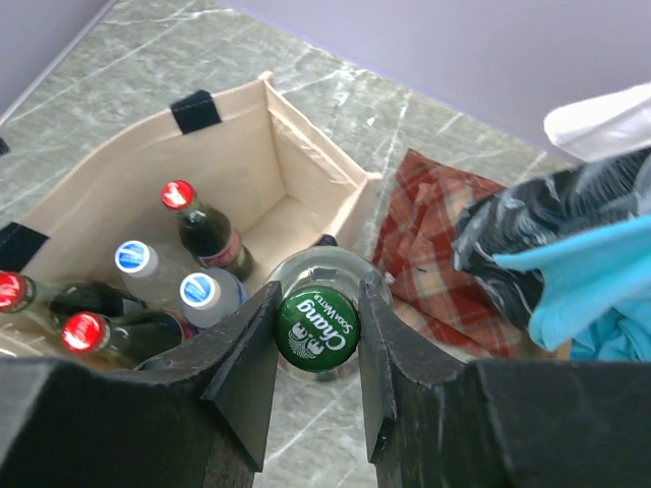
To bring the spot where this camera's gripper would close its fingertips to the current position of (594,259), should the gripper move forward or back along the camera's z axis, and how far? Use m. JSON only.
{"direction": "forward", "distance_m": 0.162}

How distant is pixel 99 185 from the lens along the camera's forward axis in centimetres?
34.9

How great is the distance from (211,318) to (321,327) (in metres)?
0.297

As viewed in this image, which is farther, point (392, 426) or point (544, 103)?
point (544, 103)

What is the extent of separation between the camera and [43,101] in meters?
0.636

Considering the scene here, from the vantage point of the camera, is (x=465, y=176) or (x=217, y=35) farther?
(x=217, y=35)

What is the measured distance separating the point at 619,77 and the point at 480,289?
317mm

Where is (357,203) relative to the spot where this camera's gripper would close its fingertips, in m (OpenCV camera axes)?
(0.026, -0.050, 0.187)

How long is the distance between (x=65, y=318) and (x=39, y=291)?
0.042 meters

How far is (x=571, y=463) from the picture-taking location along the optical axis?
0.097ft

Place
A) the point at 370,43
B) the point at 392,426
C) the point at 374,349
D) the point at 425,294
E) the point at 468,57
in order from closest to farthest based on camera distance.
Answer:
the point at 392,426 < the point at 374,349 < the point at 425,294 < the point at 468,57 < the point at 370,43

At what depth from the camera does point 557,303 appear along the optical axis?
36.2cm

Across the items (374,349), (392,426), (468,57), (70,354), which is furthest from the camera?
(468,57)

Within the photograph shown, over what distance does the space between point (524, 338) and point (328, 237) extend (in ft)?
1.189

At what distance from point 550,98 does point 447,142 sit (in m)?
0.156

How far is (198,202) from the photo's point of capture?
1.166 ft

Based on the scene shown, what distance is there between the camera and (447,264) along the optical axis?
0.554 meters

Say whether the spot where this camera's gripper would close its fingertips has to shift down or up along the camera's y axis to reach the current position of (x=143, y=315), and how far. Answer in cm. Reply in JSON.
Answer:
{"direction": "down", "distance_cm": 4.6}

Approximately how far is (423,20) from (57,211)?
51.1 centimetres

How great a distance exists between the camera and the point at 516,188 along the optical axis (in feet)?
1.355

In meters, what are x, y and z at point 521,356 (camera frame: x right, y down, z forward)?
(0.252, 0.154, 0.532)

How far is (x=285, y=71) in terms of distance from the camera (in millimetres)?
671

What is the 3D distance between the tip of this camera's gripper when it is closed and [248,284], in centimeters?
42.4

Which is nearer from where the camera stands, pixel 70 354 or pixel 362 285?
pixel 362 285

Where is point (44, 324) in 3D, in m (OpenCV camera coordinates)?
(-0.228, 0.066, 0.312)

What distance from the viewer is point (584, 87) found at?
52.8cm

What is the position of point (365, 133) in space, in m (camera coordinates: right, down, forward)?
(0.052, -0.173, 0.642)
